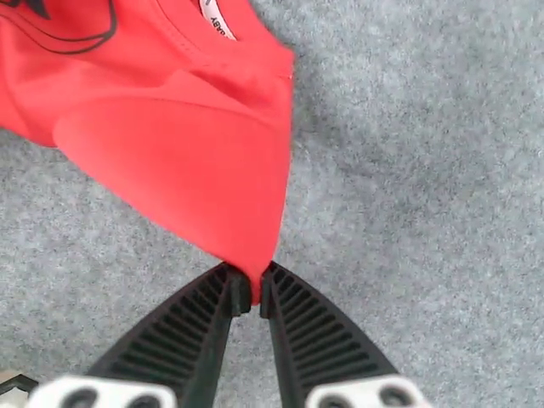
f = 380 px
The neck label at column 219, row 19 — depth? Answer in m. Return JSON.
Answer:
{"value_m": 0.22}
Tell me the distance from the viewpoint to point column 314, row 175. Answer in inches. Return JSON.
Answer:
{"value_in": 10}
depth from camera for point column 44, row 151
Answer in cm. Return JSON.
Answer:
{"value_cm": 23}
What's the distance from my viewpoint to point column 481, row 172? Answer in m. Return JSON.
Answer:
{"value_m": 0.29}
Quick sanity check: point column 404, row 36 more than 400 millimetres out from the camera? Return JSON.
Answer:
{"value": false}
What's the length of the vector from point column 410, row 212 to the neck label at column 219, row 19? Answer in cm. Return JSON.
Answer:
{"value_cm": 19}
